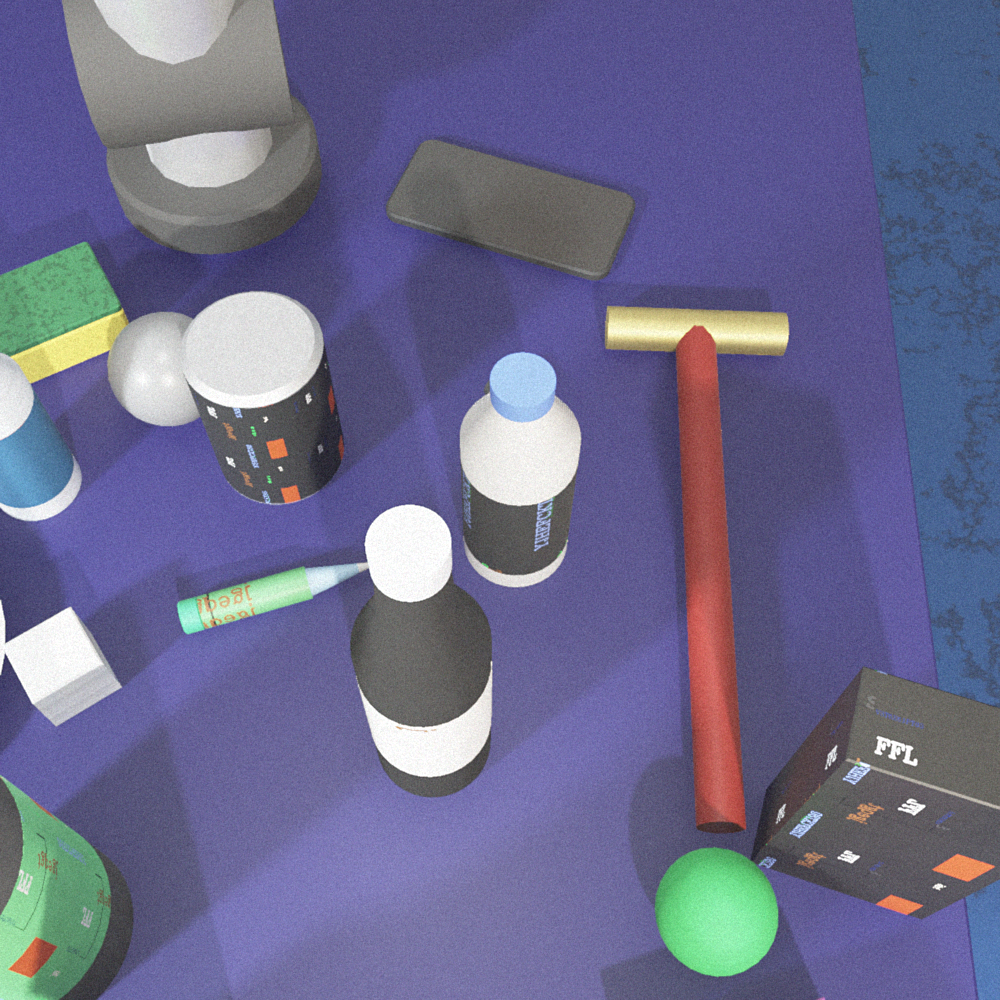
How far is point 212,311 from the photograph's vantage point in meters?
0.611

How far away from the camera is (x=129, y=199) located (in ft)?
2.463

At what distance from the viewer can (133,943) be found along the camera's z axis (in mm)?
564

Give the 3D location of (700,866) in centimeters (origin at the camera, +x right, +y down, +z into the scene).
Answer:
(9.2, 16.8, 53.5)

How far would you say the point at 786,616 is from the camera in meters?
0.650

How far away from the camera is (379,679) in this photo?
473 millimetres

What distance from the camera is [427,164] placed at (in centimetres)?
80.1

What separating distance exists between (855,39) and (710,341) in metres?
0.330

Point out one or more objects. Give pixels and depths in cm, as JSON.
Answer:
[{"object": "ball", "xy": [716, 911], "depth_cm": 52.0}, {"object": "box", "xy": [890, 798], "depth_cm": 44.7}]

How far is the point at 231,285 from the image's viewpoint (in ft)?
2.490

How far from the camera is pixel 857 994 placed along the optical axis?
556 mm

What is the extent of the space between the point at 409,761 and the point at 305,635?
12.5cm

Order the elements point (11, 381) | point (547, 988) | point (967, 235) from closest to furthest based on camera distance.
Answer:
point (547, 988) < point (11, 381) < point (967, 235)

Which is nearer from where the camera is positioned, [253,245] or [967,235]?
[253,245]

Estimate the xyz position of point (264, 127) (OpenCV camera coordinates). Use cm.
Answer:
(-14.7, -23.2, 72.7)

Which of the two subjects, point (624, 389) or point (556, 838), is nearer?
point (556, 838)

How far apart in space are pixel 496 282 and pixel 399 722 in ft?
1.174

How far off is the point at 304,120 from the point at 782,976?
0.595 meters
